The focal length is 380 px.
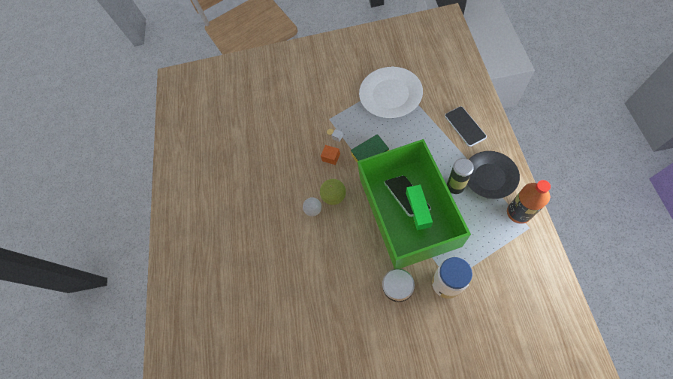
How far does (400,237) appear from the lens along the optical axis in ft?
3.56

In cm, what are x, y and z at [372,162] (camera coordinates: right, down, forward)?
(10.3, -7.9, 108.5)

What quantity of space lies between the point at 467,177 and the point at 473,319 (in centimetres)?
37.1

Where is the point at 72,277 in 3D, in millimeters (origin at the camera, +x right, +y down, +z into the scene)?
(-1341, 448, 1914)

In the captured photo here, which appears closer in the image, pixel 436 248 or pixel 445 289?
pixel 445 289

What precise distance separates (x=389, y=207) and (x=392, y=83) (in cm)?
45.7

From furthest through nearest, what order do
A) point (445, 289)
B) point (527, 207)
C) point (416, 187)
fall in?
point (416, 187), point (527, 207), point (445, 289)

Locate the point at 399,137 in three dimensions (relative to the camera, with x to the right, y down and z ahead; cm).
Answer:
(20.6, -16.9, 122.1)

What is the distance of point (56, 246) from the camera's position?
2.29m

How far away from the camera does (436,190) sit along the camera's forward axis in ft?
3.61

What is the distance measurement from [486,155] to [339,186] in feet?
1.49

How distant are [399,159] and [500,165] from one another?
307 millimetres

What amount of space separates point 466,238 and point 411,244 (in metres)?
0.16

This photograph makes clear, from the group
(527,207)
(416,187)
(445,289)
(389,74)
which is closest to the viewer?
(445,289)

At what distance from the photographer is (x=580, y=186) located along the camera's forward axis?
2.05 m

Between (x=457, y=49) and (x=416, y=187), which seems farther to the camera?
(x=457, y=49)

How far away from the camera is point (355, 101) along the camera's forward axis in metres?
1.30

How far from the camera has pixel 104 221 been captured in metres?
2.31

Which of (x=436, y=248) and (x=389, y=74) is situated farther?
(x=389, y=74)

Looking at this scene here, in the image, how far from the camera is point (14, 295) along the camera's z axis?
218.8 cm

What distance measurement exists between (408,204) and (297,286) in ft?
1.29

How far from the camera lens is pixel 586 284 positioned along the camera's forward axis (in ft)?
6.05

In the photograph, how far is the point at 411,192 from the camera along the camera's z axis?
3.453 feet
